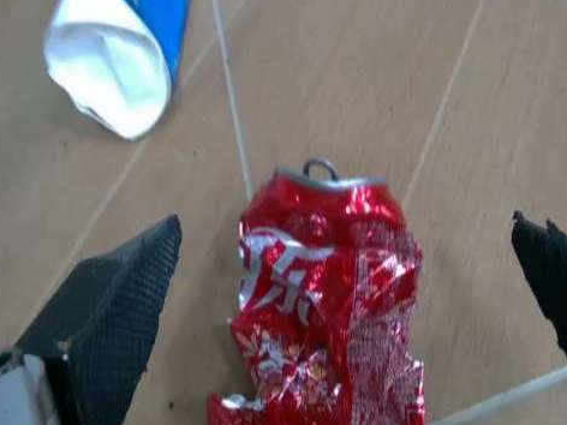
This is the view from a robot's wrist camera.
The camera depth at the crushed red-white can @ x=326, y=341 is 15.5 centimetres.
The distance between the lens and the blue-white packet @ x=123, y=16 is 20.7 centimetres.
Point x=560, y=375 appears at a camera distance of 15.5 centimetres.
Along the camera's viewing axis, point x=204, y=293 is 19.4 centimetres out.
Measured from the camera, point x=376, y=108 is 21.9 centimetres away.
